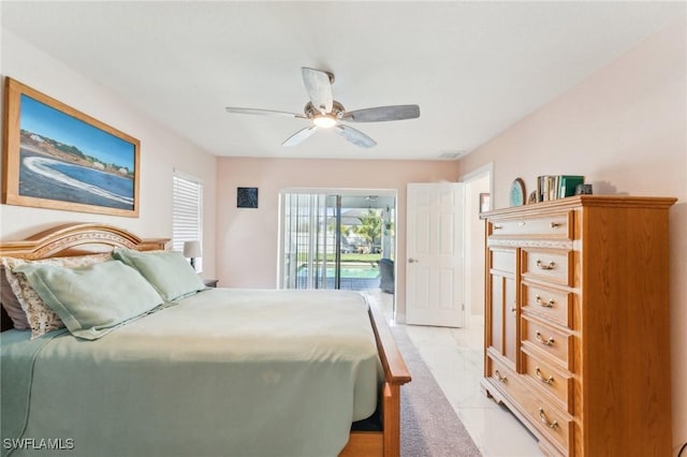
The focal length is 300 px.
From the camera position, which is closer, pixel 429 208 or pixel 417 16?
pixel 417 16

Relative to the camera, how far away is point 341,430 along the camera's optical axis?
4.58 ft

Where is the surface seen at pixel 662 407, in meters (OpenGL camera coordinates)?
(1.64, -0.92, -1.55)

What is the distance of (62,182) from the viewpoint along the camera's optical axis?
6.80 feet

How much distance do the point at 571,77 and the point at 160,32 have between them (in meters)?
2.71

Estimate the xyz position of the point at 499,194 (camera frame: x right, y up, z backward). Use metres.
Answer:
(1.76, 0.38, -3.41)

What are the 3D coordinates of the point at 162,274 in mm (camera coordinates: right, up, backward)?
(-1378, -348, -2303)

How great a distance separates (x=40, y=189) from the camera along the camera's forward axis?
193 centimetres

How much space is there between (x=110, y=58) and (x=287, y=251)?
3.31 metres

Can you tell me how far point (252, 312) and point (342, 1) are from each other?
1897mm

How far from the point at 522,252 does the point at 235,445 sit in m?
2.03

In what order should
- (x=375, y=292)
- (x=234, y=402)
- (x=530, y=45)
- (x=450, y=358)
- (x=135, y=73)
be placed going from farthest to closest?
(x=375, y=292)
(x=450, y=358)
(x=135, y=73)
(x=530, y=45)
(x=234, y=402)

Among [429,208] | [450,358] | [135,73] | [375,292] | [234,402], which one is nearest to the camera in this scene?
[234,402]

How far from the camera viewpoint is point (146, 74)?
2199mm

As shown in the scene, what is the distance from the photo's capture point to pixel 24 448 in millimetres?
1415

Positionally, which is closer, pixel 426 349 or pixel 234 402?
pixel 234 402

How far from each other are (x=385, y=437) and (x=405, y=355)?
78.9 inches

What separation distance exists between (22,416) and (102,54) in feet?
6.84

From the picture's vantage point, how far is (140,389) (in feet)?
4.63

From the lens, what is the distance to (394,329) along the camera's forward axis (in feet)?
13.8

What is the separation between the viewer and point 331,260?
5473mm

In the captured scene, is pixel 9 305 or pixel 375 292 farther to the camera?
pixel 375 292

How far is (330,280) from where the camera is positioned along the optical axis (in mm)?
5512
